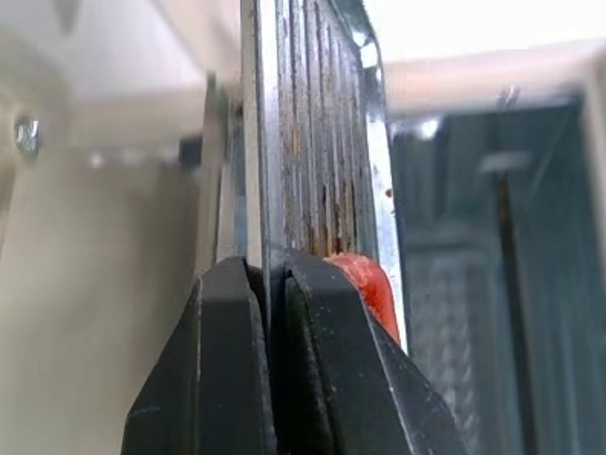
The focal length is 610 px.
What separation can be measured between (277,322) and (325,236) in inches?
2.98

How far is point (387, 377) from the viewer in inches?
2.57

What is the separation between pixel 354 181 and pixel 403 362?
12.4 cm

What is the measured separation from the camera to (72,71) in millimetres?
215

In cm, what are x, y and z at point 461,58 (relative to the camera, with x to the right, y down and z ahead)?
(6.1, -6.6, 24.4)

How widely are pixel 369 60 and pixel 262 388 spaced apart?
0.557 ft

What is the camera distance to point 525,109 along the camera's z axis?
24.7 centimetres

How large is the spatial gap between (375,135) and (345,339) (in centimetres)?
15.0

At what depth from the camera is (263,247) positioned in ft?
0.281

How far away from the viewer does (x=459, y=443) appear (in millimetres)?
64

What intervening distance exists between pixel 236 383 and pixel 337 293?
19mm

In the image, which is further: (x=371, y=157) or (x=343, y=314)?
(x=371, y=157)

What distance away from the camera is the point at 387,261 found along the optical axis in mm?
211

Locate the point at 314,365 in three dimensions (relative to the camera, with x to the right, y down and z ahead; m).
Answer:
(0.001, 0.015, 0.067)

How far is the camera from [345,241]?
0.575 ft

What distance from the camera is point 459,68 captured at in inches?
9.65

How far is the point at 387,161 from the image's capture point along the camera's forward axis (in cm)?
21.7

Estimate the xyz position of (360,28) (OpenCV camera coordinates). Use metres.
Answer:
(0.019, -0.066, 0.203)
